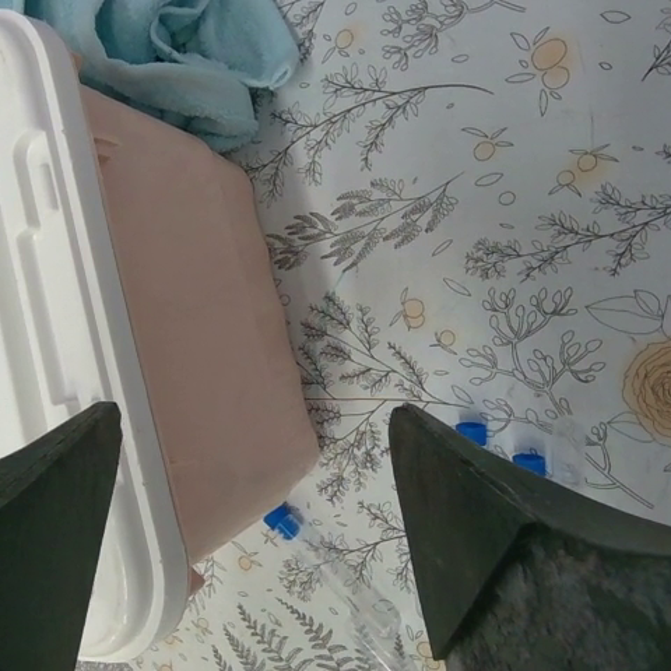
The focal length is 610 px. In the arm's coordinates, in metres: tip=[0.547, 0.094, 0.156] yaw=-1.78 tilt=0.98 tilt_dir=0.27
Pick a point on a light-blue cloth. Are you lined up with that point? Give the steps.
Light-blue cloth: pixel (154, 34)
Going straight down, the gripper lands at: (445, 368)
Offset right in the picture ≈ -0.135 m
Offset up in the picture ≈ 0.167 m
Picture right, in the arm's axes = (cos(yaw), sin(yaw)) = (cos(-1.78), sin(-1.78)) = (-0.208, -0.978)
Picture up, in the arm's axes = (-sin(yaw), cos(yaw)) = (0.978, -0.208)
Move = offset right × picture right + offset up × picture up = -0.135 × (-0.208, -0.978) + 0.167 × (0.978, -0.208) = (0.191, 0.097) m
Goal = tip + move = (0.547, 0.094) + (0.191, 0.097) = (0.738, 0.191) m
Distance to move = √(0.191² + 0.097²) = 0.214 m
Lined up (within 0.02 m)? 0.214 ≥ 0.02, so no
